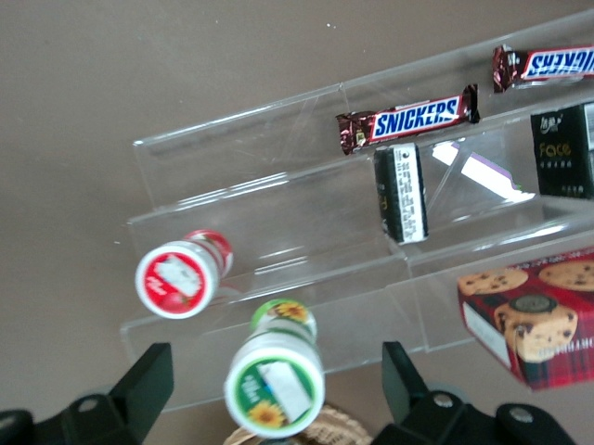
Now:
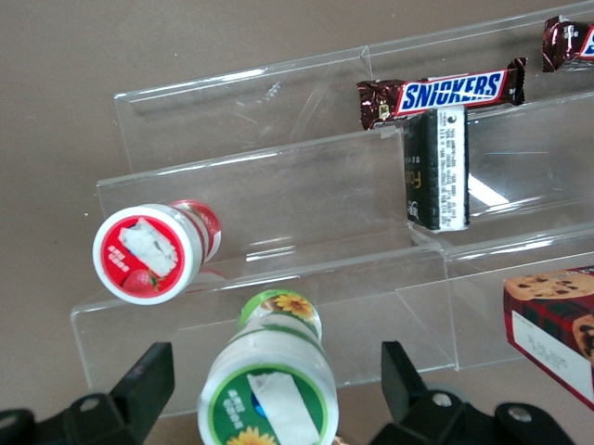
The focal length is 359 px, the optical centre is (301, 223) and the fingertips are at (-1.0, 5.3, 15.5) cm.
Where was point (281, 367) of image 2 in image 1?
[281, 358]
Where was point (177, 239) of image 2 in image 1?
[200, 268]
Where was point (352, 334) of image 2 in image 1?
[341, 328]
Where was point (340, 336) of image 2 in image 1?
[331, 330]
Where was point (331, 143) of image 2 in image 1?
[316, 173]
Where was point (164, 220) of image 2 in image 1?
[188, 254]
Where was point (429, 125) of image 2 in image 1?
[388, 161]
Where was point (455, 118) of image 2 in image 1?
[408, 154]
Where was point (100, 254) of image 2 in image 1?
[142, 283]
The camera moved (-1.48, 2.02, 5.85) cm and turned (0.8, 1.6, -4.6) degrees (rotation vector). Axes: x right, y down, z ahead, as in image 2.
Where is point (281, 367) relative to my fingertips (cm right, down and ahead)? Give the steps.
Match in image 1: (281, 358)
Lens distortion: small
With the camera's turn undone = (281, 358) rotated by (-0.8, -1.6, 4.6) degrees = (260, 362)
Shift in x = 260 - 281 = -21 px
Pixels from centre = 260 - 301 = -41 px
Depth = (focal length * move right - pixels from centre * move ahead) / shift = (359 * (-1.48) - (-41) * 5.85) / (-21) = (-531.32 - (-239.85)) / (-21) = -291.47 / (-21) = 13.9 cm
Right of the camera = (x - centre x) * depth / focal length = (281 - 301) * 13.9 / 359 = -0.8 cm
Down from the camera = (y - centre y) * depth / focal length = (367 - 223) * 13.9 / 359 = 5.6 cm
Offset = (right, down, depth) - fingertips = (-0.8, 5.6, 13.9) - (-1.0, 5.3, 15.5) = (0.2, 0.3, -1.6) cm
Is that point where the fingertips would close? yes
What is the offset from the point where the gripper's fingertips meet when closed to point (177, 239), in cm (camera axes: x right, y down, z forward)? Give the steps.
Match in image 1: (200, 268)
Lens distortion: small
With the camera's turn undone = (200, 268) rotated by (-0.8, -1.6, 4.6) degrees = (185, 265)
Shift in y = 265 - 239 = 26 px
Pixels from centre = 265 - 223 = 42 px
Depth = (focal length * move down - pixels from centre * move ahead) / shift = (359 * 2.02 - 42 * 5.85) / 26 = (725.18 - 245.7) / 26 = 479.48 / 26 = 18.4 cm
Right of the camera = (x - centre x) * depth / focal length = (177 - 301) * 18.4 / 359 = -6.4 cm
Down from the camera = (y - centre y) * depth / focal length = (239 - 223) * 18.4 / 359 = 0.8 cm
Offset = (right, down, depth) - fingertips = (-6.4, 0.8, 18.4) - (-1.0, 5.3, 15.5) = (-5.4, -4.5, 2.9) cm
Is that point where the fingertips would close? no
